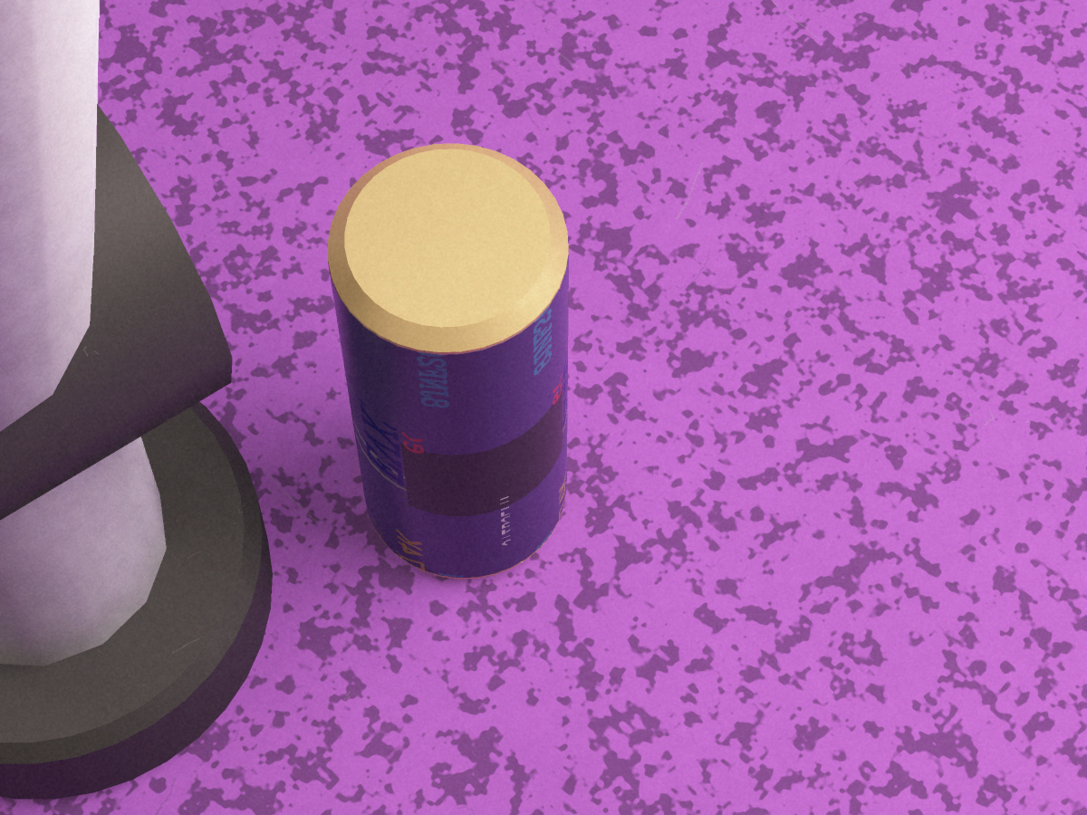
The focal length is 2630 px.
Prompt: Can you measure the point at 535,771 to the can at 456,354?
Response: My estimate is 14.0 centimeters.

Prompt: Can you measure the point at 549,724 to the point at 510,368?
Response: My estimate is 12.3 centimeters.

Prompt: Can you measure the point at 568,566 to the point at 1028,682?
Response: My estimate is 12.1 centimeters.

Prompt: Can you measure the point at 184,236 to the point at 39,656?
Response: My estimate is 14.8 centimeters.

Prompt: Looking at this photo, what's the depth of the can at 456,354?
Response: Depth: 56.7 centimeters.

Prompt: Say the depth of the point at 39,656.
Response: Looks like 62.9 centimeters.

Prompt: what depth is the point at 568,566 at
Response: About 68.4 centimeters.

